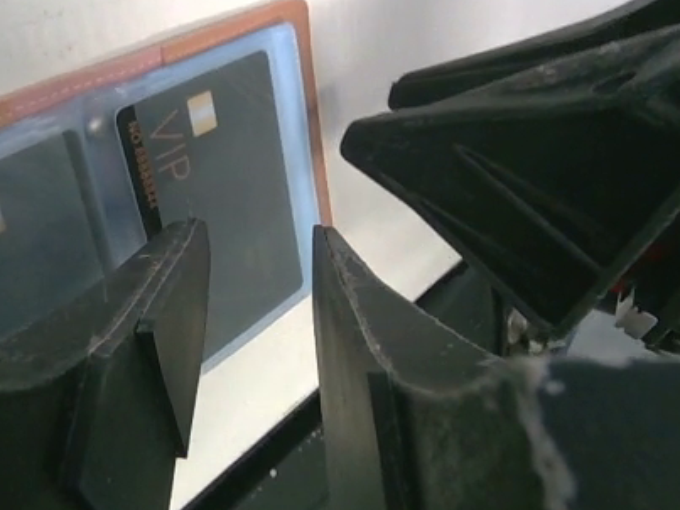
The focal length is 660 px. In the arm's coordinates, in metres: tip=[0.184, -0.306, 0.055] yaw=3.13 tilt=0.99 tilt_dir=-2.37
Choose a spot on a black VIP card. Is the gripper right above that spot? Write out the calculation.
Black VIP card: pixel (199, 141)
Going straight down, the gripper lands at: (151, 193)
Error right in the picture ≈ 0.018 m
Error up in the picture ≈ 0.011 m
Picture right, in the arm's axes = (cos(yaw), sin(yaw)) = (cos(3.13), sin(3.13)) = (-1.000, 0.012)
Picture up, in the arm's axes = (-sin(yaw), cos(yaw)) = (-0.012, -1.000)
Move = error right * picture right + error up * picture up = 0.018 * (-1.000, 0.012) + 0.011 * (-0.012, -1.000) = (-0.018, -0.011) m
Target = tip + move = (0.184, -0.306) + (-0.018, -0.011) = (0.166, -0.317) m
Length of the move = sqrt((-0.018)^2 + (-0.011)^2) = 0.021 m
Lined up (within 0.02 m)? 0.021 >= 0.02, so no
